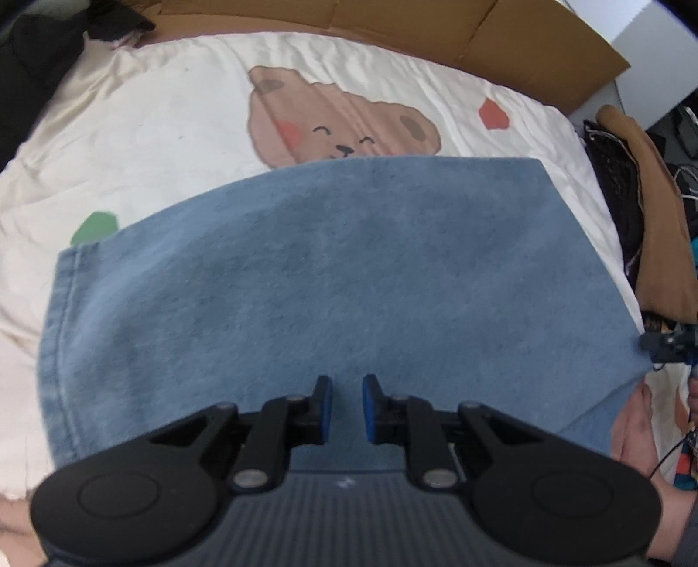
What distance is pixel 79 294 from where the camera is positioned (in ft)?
0.44

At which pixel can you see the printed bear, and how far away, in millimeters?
(337,118), 255 millimeters

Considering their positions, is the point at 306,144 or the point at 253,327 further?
the point at 306,144

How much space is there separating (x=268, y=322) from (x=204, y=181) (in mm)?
127

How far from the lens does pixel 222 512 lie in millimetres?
48

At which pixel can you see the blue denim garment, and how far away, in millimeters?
(349, 278), 189 millimeters

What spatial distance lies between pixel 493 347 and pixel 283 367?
139mm

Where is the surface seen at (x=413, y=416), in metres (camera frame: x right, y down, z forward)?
(0.020, 0.033, 0.087)

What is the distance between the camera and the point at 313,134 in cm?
24.3

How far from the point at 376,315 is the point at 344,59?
30.3 cm

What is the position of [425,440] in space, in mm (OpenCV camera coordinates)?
(20, 34, 72)

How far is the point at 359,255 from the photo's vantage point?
19.5 cm

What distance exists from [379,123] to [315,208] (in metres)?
0.14

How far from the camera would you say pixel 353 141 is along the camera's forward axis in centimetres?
25.1

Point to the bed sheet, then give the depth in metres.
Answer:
(144, 130), 0.211 metres

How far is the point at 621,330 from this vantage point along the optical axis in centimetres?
23.2

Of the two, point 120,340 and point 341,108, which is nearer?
point 120,340

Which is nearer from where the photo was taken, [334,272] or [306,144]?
[334,272]

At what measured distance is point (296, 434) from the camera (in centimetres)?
8.8

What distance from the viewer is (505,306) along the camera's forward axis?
21.5 cm
